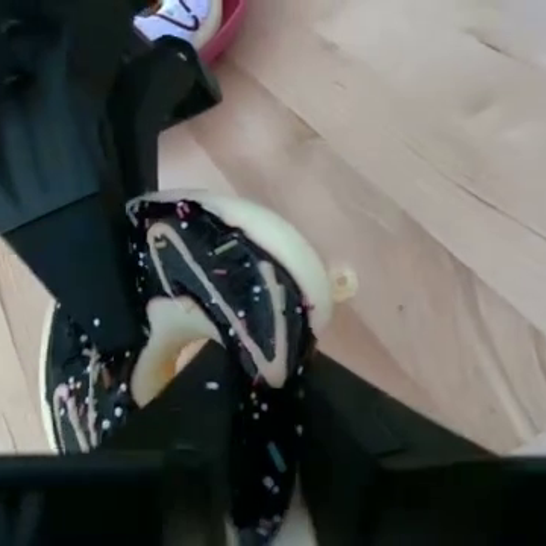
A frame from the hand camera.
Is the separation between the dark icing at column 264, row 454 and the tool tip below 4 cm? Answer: Yep.
